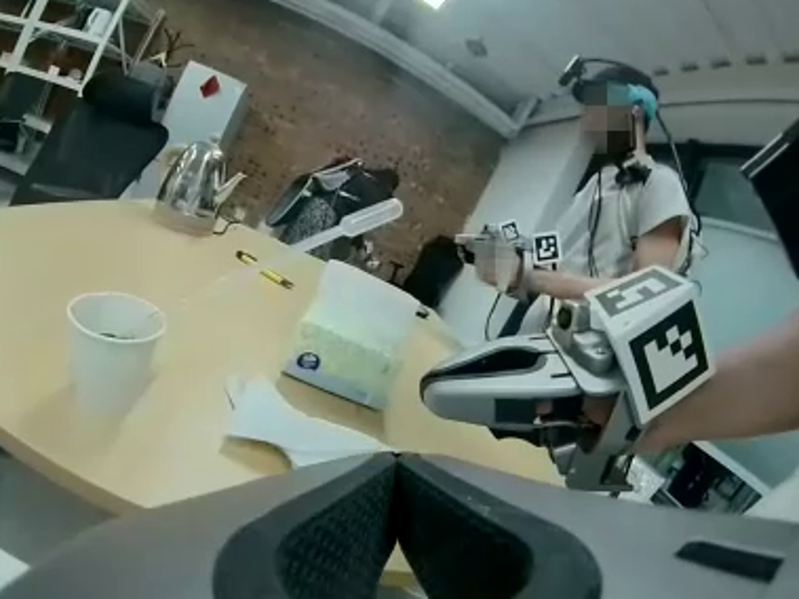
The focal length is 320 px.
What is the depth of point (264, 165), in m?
2.840
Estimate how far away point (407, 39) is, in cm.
276.9
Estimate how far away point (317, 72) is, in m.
2.695
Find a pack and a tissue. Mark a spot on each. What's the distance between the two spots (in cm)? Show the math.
Pack: pixel (348, 344), depth ≈ 37.3 cm
Tissue: pixel (285, 427), depth ≈ 27.6 cm
Difference across the image ≈ 8.1 cm
Depth difference = 37.3 − 27.6 = 9.7 cm
Distance = √(difference across the image² + depth difference²) = √(8.1² + 9.7²) = 12.6 cm
